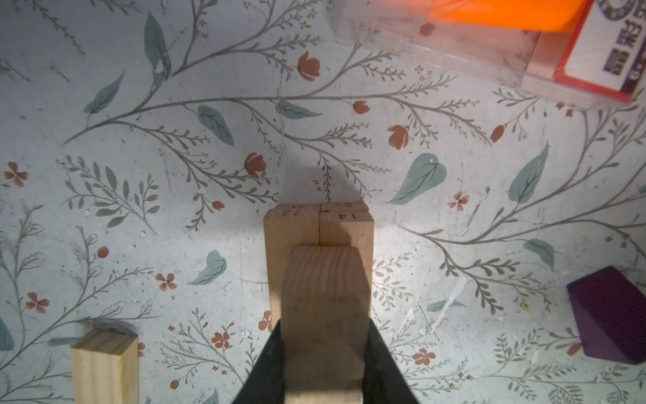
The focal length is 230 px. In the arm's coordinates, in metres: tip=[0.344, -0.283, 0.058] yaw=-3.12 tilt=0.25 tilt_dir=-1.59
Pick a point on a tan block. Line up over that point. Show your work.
Tan block: pixel (325, 297)
Spot straight below the gripper: (321, 334)
Gap right in the picture ~ 0.001 m
Gap up in the picture ~ 0.027 m
Picture right, in the arm's axes = (cos(yaw), sin(yaw)) = (cos(-3.12), sin(-3.12)) = (-1.000, -0.022)
Picture up, in the arm's axes = (-sin(yaw), cos(yaw)) = (0.022, -1.000)
Move = gap right * picture right + gap up * picture up = 0.001 * (-1.000, -0.022) + 0.027 * (0.022, -1.000) = (0.000, -0.027) m
Goal = tip + move = (0.344, -0.283) + (0.000, -0.027) = (0.344, -0.310) m
Length of the move = sqrt(0.000**2 + (-0.027)**2) = 0.027 m
Lined up before the move (within 0.02 m)? 0.027 >= 0.02, so no
